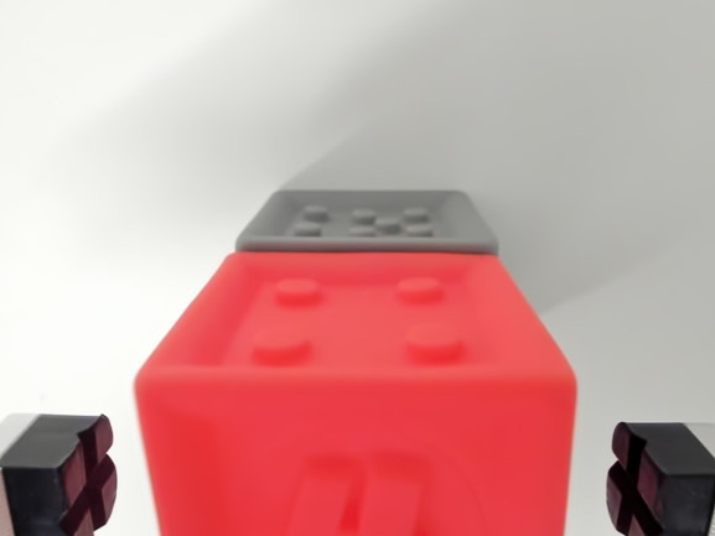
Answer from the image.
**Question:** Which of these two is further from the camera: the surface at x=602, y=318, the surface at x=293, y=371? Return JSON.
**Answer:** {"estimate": "surface at x=602, y=318"}

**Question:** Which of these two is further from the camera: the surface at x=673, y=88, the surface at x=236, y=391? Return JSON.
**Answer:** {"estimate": "surface at x=673, y=88"}

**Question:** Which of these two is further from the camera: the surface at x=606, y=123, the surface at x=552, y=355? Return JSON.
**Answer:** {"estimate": "surface at x=606, y=123"}

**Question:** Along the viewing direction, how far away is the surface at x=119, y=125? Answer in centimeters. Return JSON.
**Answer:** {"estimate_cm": 17.3}

